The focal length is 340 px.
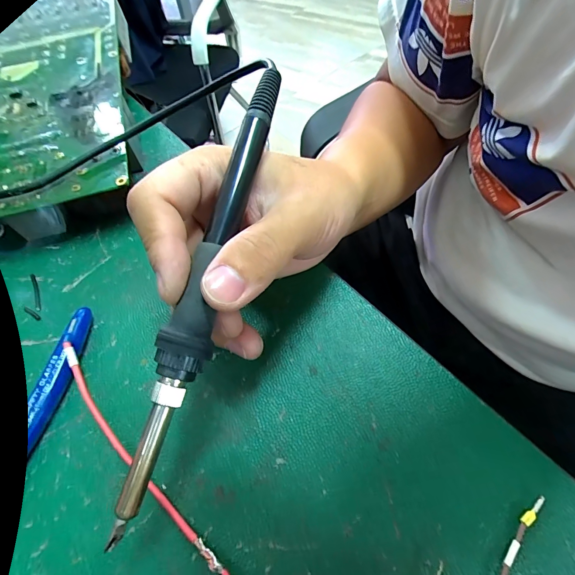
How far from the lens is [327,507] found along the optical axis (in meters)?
0.154

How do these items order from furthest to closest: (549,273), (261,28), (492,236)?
(261,28), (492,236), (549,273)

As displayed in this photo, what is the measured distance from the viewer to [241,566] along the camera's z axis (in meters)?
0.145

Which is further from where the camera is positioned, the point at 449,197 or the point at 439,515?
the point at 449,197

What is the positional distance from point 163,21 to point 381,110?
4.084ft

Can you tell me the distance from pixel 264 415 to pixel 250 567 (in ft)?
0.201

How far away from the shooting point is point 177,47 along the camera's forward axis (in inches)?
47.01

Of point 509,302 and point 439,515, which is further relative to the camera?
point 509,302

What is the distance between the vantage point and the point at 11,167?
231mm

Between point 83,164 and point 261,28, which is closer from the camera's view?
point 83,164

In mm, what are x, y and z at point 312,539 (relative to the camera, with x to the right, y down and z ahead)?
(11, 109, 148)

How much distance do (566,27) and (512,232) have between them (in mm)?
156

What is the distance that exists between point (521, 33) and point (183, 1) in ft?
6.487

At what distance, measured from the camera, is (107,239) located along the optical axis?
0.241 meters

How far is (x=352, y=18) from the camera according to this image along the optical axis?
6.783 feet

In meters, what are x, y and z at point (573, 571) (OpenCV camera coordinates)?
(0.116, 0.115, 0.139)

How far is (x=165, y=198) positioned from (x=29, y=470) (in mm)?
152

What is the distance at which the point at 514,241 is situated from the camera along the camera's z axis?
287mm

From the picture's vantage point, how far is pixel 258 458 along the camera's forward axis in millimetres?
166

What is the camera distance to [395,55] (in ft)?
0.975

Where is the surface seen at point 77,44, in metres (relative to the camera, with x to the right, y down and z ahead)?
(-0.195, -0.225, 0.318)

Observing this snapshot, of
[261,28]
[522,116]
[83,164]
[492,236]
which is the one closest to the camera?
[522,116]

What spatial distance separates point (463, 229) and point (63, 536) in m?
0.361
